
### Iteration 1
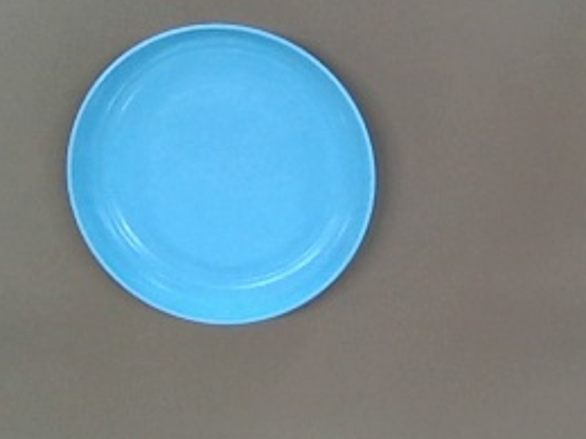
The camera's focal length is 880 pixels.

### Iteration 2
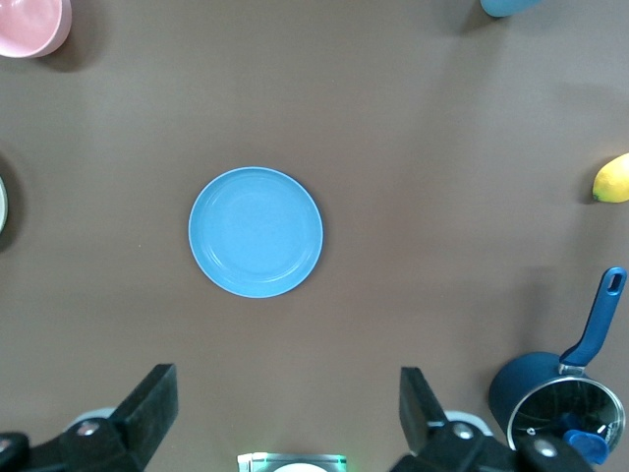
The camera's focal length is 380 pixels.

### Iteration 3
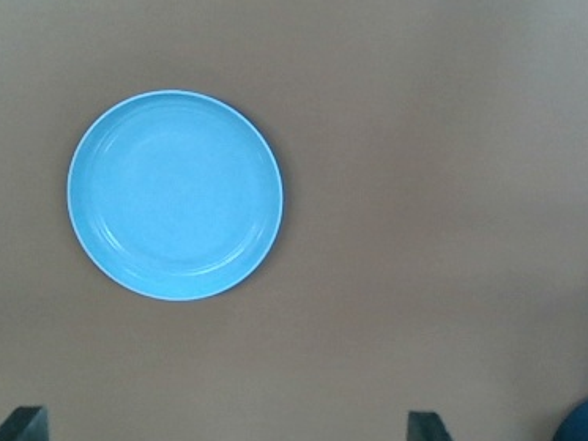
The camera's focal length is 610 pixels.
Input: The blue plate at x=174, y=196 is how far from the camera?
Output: 582 mm
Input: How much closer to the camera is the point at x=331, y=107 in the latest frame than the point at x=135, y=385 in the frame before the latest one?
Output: 86 mm
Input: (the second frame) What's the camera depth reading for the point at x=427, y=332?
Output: 627 mm
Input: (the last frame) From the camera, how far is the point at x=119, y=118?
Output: 558 mm
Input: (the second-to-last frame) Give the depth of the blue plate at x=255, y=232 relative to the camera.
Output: 587 mm
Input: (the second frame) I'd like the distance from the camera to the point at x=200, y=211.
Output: 573 mm
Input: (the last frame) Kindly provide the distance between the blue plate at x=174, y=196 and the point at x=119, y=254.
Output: 81 mm
